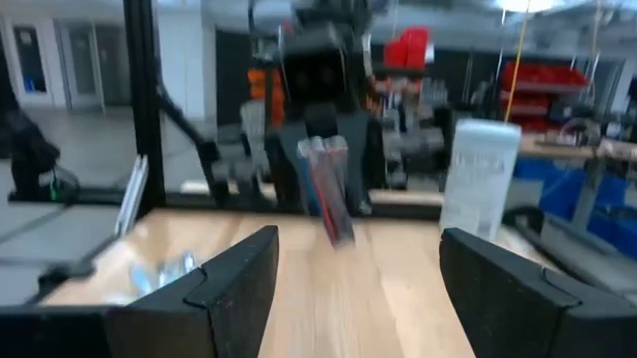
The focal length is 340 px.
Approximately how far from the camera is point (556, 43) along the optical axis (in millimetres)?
4609

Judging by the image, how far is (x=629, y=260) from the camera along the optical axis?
230.9cm

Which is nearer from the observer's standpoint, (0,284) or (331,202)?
(331,202)

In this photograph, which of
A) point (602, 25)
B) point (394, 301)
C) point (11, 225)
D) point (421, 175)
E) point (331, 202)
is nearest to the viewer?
point (331, 202)

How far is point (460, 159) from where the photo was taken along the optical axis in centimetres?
57.7

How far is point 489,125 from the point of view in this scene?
0.572m

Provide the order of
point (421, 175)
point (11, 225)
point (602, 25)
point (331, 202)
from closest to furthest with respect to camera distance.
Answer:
point (331, 202) → point (421, 175) → point (11, 225) → point (602, 25)

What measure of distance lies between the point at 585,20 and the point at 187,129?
586.7 cm

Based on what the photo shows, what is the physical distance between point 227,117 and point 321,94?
3.667m

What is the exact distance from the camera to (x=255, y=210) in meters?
0.682

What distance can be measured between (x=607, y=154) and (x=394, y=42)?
1.641 metres

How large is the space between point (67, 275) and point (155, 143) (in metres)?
0.275

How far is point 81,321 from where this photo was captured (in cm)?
3.5

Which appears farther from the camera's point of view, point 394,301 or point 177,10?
point 177,10

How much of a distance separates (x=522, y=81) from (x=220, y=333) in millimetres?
4434

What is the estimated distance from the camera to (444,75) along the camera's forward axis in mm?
4491

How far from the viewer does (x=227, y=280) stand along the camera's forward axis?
0.068 m

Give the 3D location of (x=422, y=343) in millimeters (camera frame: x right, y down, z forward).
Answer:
(115, 181, 363)

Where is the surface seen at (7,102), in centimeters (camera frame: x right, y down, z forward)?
(-54.7, -13.5, 59.5)

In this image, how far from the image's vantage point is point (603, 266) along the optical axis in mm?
2239

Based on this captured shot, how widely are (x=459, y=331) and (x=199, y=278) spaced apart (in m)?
0.400

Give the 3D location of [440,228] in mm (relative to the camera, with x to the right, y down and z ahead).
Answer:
(233, 95, 634)

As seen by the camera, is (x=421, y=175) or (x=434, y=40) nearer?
(x=421, y=175)
